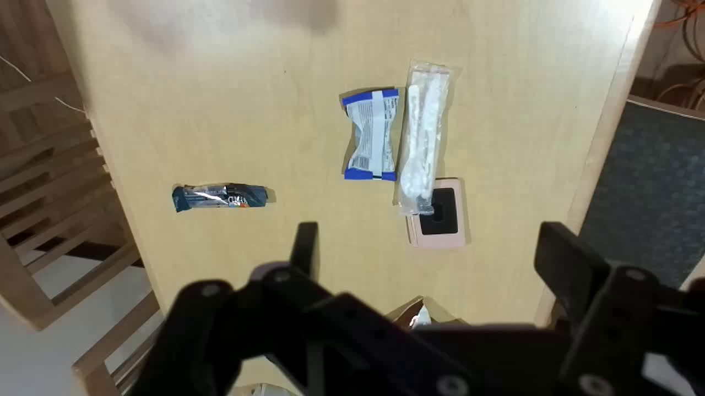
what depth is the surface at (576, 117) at 0.475m
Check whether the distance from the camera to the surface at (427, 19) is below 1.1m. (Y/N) Y
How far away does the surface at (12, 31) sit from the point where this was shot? 1.516m
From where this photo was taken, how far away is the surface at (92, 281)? 1.036m
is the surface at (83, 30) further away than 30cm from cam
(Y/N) Y
